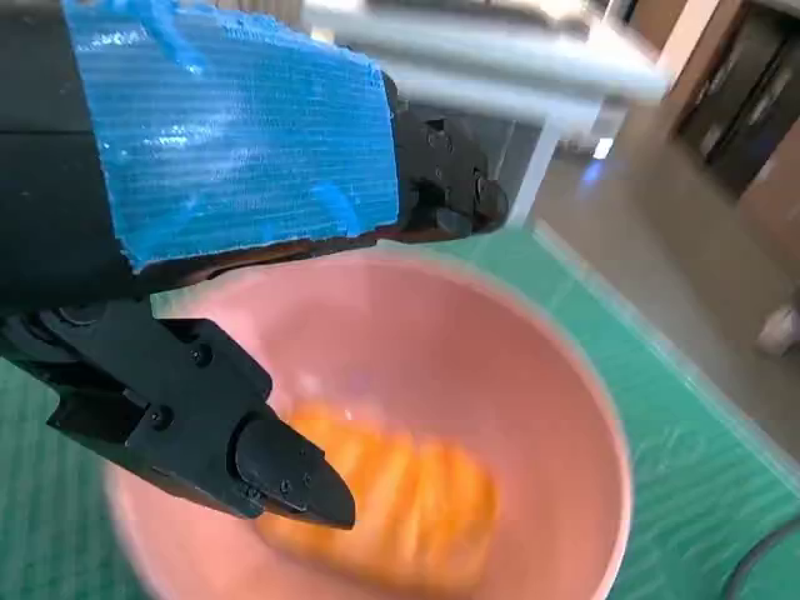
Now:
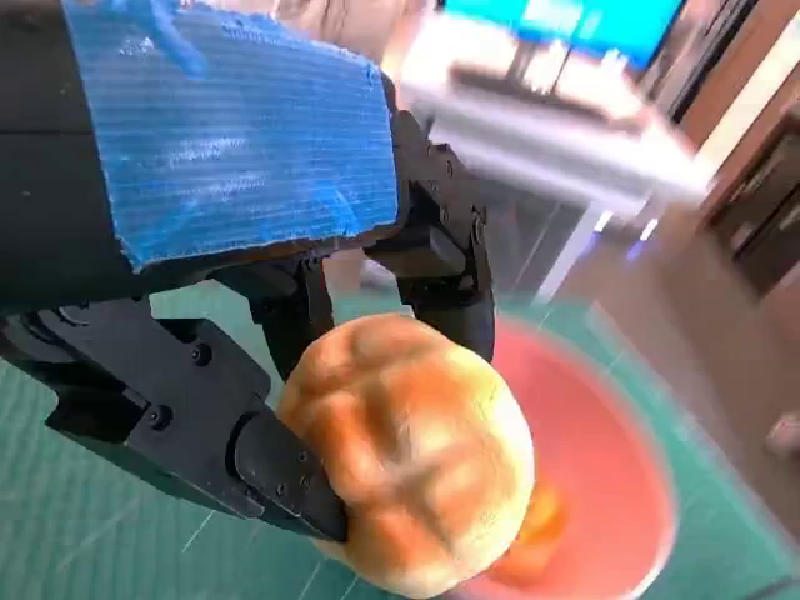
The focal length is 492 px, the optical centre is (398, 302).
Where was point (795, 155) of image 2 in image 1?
[757, 43]
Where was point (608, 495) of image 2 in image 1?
[565, 453]
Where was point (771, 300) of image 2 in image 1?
[748, 197]
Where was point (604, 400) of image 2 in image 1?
[551, 332]
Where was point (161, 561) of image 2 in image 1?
out of view
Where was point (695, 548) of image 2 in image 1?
[687, 488]
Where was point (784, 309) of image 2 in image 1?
[762, 206]
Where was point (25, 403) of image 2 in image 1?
out of view
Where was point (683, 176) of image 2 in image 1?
[638, 71]
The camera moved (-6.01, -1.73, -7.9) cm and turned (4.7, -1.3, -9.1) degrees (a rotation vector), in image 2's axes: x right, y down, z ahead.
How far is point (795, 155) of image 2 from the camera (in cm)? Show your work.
In image 1: (757, 43)
Lens distortion: small
Corrected for the turn = (757, 43) rotated by (-4.7, 1.3, 9.1) degrees = (795, 147)
Shift in y = 147 - 155 = -8 px, too small to triangulate
Depth ≈ 214.5 cm
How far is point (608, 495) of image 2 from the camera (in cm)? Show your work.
In image 1: (565, 453)
Lens distortion: small
Corrected for the turn = (565, 453) rotated by (-4.7, 1.3, 9.1) degrees = (553, 526)
Shift in x = 553 - 608 = -55 px
Pixels from centre = 553 - 398 = 155 px
Depth = (focal length × move right - pixels from centre × move ahead) / shift = (492 × (-6.01) - 155 × (-7.9)) / (-55) = (-2956.92 - (-1224.5)) / (-55) = -1732.42 / (-55) = 31.5 cm
